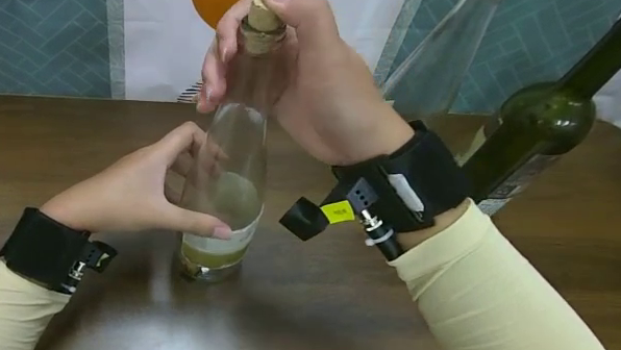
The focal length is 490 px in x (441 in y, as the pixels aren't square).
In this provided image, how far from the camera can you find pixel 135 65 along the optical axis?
2.057ft

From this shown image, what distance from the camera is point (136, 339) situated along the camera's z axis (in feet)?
1.49

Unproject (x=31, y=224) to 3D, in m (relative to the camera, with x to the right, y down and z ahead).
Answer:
(-0.214, 0.041, 0.344)

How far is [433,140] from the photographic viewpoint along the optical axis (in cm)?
32.9

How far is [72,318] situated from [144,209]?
0.602 ft

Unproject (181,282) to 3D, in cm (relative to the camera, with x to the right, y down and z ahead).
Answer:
(-13.6, 12.8, 50.7)

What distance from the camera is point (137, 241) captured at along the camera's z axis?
511 millimetres

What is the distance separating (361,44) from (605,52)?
26.0 cm

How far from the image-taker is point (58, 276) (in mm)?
352

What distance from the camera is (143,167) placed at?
39.1cm

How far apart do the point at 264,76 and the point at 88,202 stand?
17.6 centimetres

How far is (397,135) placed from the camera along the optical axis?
32.3 cm

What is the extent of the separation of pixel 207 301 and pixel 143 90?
34.0cm

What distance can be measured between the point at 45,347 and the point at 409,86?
1.519ft

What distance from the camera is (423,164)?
0.32 metres

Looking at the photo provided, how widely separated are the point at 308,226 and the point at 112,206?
0.15 meters

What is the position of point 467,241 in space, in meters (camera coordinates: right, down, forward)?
(0.093, 0.047, 0.337)

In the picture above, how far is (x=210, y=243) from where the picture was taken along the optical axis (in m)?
0.44
